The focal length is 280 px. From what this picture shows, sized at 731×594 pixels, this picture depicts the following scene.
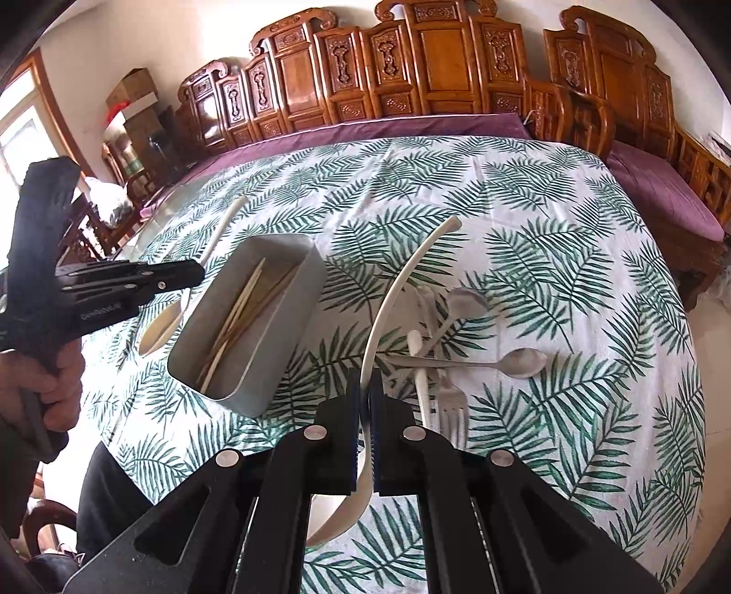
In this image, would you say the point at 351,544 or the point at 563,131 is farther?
the point at 563,131

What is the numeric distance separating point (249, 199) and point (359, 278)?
388mm

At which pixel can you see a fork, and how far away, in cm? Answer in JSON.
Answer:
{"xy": [452, 402], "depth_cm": 21.9}

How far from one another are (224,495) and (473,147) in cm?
63.6

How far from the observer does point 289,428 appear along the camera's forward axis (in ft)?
0.778

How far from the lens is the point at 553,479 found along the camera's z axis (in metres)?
0.156

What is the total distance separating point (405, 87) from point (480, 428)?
1.282m

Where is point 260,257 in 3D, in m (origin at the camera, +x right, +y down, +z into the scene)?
(-0.143, -0.070, 0.368)

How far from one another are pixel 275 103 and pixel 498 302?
150.9cm

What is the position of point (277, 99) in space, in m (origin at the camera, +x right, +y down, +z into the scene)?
(-0.452, -1.092, 1.121)

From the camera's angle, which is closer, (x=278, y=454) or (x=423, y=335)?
(x=278, y=454)

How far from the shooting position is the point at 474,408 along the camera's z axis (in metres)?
0.213

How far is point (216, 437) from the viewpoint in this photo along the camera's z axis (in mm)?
244

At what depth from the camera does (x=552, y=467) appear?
0.532ft

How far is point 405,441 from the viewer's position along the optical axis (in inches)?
3.01

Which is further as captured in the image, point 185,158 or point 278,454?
point 185,158

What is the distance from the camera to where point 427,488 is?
0.058 meters

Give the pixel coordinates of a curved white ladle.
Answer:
[386, 304]

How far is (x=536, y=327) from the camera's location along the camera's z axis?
23.9cm
